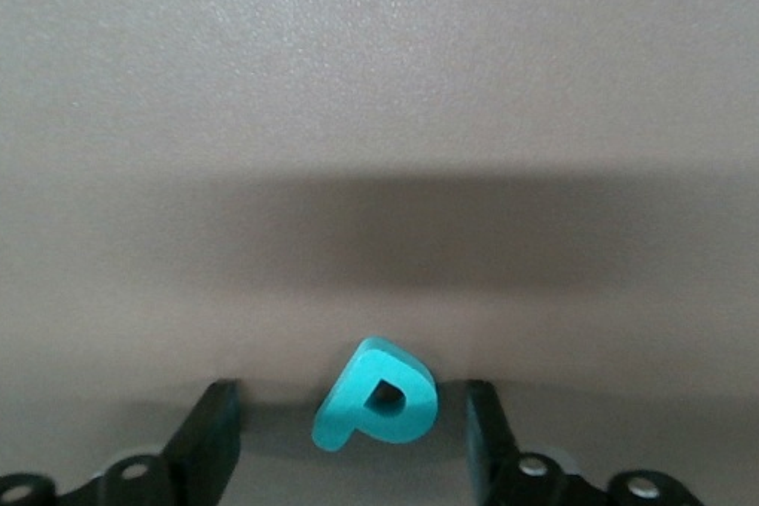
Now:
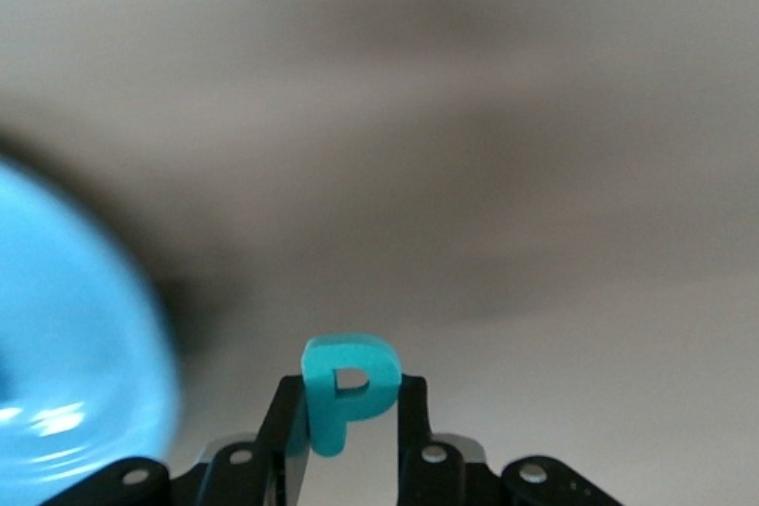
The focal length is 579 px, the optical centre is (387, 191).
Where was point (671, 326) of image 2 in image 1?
[5, 434]
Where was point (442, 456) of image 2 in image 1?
on the gripper
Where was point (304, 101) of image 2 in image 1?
out of view
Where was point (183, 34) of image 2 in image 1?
out of view
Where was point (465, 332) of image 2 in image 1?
out of view
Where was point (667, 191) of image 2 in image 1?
out of view
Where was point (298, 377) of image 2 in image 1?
on the gripper
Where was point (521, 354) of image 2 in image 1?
out of view
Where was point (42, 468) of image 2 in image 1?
out of view
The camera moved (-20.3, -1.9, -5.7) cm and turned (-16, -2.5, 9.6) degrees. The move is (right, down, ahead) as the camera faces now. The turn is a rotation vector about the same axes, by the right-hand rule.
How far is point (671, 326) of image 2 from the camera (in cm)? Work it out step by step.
Same point in image 1: (5, 434)
Lens distortion: small
Without the rotation = (5, 434) rotated by (16, 2.5, -9.6) degrees = (98, 307)
Disparity in x = 98 - 671 = -573 px
Pixels from centre = 98 - 387 = -289 px
Depth = (focal length * move right - pixels from centre * move ahead) / disparity = (579 * (-20.3) - (-289) * (-5.7)) / (-573) = (-11753.7 - 1647.3) / (-573) = -13401 / (-573) = 23.4 cm
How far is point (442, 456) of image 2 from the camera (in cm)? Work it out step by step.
Same point in image 1: it moves with the camera, so can't triangulate
Depth ~ 11.6 cm
